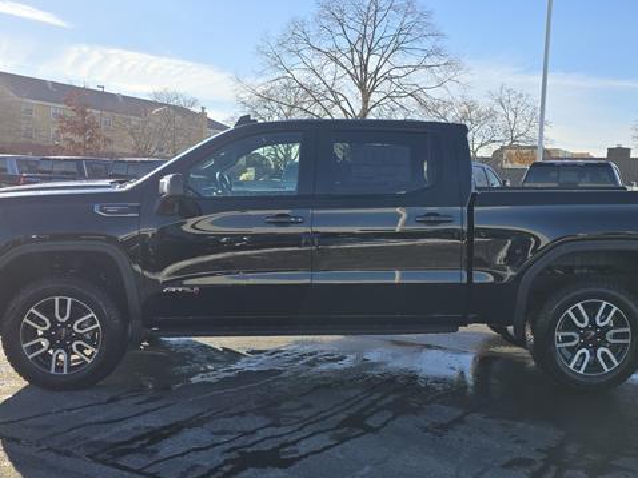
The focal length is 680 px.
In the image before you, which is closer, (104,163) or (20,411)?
(20,411)

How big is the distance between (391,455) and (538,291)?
6.74 feet

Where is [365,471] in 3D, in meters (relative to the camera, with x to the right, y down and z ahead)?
(0.26, 1.29, 3.73)

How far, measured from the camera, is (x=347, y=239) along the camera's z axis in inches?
194

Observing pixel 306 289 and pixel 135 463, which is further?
pixel 306 289

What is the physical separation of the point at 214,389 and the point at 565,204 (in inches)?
117

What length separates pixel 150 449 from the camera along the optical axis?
13.2 feet

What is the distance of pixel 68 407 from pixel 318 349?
2.45 m

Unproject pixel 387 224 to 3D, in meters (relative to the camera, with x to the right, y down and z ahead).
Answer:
(0.50, -0.10, 4.90)

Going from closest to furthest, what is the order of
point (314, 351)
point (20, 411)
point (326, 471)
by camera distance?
point (326, 471)
point (20, 411)
point (314, 351)

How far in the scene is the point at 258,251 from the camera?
493 cm

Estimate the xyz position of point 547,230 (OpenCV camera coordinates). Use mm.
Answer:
(1689, -64, 4943)

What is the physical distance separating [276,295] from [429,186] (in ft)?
4.54

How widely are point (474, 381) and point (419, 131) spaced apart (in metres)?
2.07

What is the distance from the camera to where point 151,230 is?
492cm

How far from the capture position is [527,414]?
470 cm

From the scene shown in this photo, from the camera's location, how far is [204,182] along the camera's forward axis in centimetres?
500

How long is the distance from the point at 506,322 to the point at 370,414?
131cm

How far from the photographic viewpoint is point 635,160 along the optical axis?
121 ft

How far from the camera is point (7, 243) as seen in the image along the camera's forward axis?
4933 mm

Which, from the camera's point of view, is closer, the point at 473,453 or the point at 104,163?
the point at 473,453

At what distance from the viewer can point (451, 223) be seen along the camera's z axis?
4.94m

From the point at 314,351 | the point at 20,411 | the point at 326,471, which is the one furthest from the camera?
the point at 314,351
